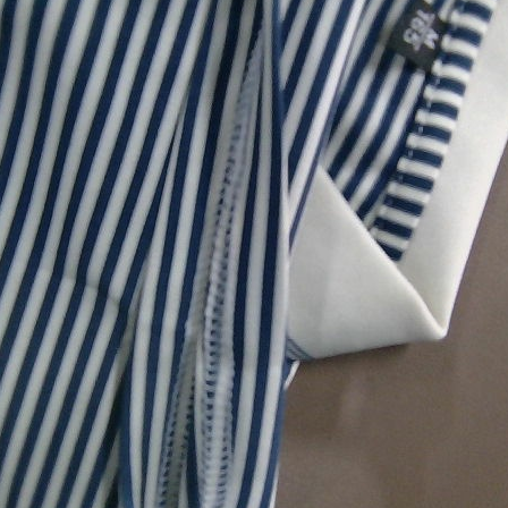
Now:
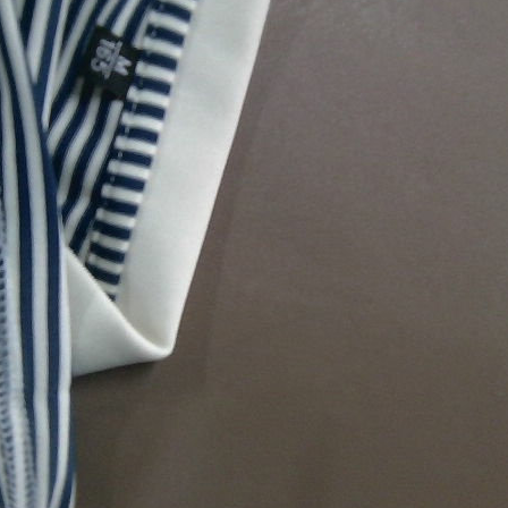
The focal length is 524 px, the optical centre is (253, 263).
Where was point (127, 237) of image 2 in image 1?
[419, 213]
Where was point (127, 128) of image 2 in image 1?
[429, 102]
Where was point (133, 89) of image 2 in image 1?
[438, 62]
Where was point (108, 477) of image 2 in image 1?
[355, 461]
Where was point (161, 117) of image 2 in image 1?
[461, 93]
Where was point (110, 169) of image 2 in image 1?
[409, 143]
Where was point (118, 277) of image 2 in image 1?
[402, 253]
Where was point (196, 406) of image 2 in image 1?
[444, 393]
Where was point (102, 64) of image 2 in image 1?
[414, 35]
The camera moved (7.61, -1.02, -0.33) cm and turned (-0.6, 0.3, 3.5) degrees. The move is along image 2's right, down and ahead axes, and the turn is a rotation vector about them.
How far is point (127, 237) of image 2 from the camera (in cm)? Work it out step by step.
In image 1: (419, 213)
Lens distortion: small
Without the rotation = (419, 213) rotated by (0.6, -0.3, -3.5) degrees = (413, 198)
Parallax in x = 413 − 127 = 286 px
Pixels from centre = 413 − 253 = 160 px
Depth = (focal length × move right − pixels from centre × move ahead) / parallax = (524 × 7.61 − 160 × (-0.33)) / 286 = (3987.64 − (-52.8)) / 286 = 4040.44 / 286 = 14.1 cm
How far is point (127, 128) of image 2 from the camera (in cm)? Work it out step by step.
In image 1: (429, 102)
Lens distortion: small
Without the rotation = (429, 102) rotated by (0.6, -0.3, -3.5) degrees = (416, 86)
Parallax in x = 416 − 127 = 289 px
Pixels from centre = 416 − 253 = 163 px
Depth = (focal length × move right − pixels from centre × move ahead) / parallax = (524 × 7.61 − 163 × (-0.33)) / 289 = (3987.64 − (-53.79)) / 289 = 4041.43 / 289 = 14.0 cm
